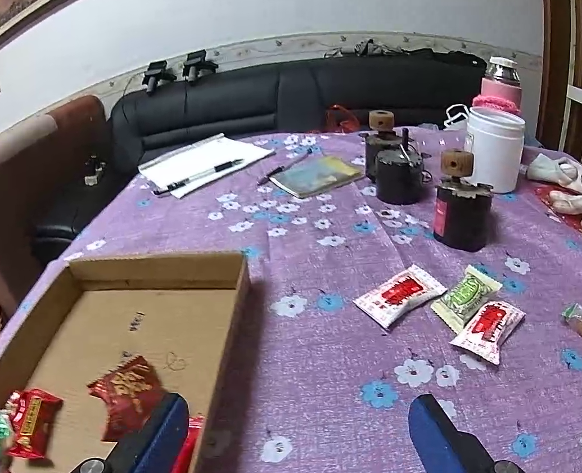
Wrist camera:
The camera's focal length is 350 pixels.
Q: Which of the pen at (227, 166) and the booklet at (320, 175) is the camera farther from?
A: The pen.
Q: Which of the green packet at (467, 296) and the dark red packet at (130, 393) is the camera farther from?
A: The green packet.
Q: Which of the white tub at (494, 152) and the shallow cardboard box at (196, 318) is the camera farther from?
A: The white tub.
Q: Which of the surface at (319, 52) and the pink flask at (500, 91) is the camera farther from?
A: The surface at (319, 52).
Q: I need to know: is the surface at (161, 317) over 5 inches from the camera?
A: Yes.
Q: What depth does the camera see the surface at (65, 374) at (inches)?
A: Around 8.9 inches.
